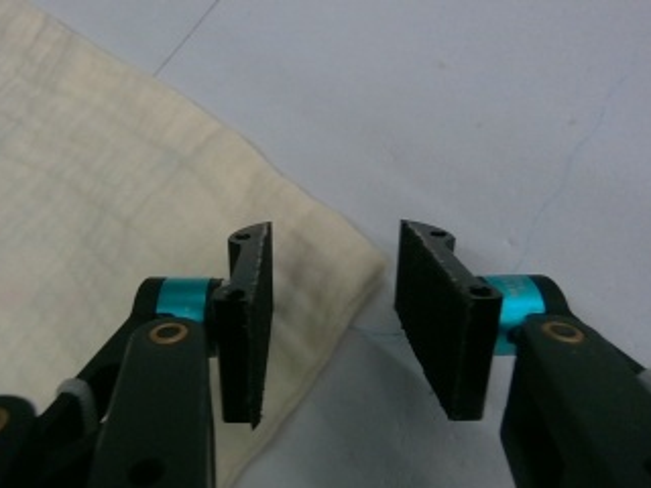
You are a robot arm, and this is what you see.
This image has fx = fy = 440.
Query: Does the cloth at pixel column 45, row 204 appear deeper in the image than the spot at column 637, row 310? Yes or no?
Result: Yes.
Query: Is the distance from the camera to the spot at column 188, row 369 greater than the distance to the spot at column 289, row 409? Yes or no?
Result: No.
Query: Distance, the spot at column 393, row 123 to the cloth at pixel column 45, row 204?
Result: Around 0.112 meters.
Query: From where the camera is, is the spot at column 13, row 165 the more distant one compared to the spot at column 405, row 206? Yes or no?
Result: Yes.
Query: 0.06 meters — is the spot at column 232, row 224 closer than that to the camera? Yes or no?
Result: No.
Query: Estimate depth: the spot at column 393, row 123.
Result: Around 0.130 meters.
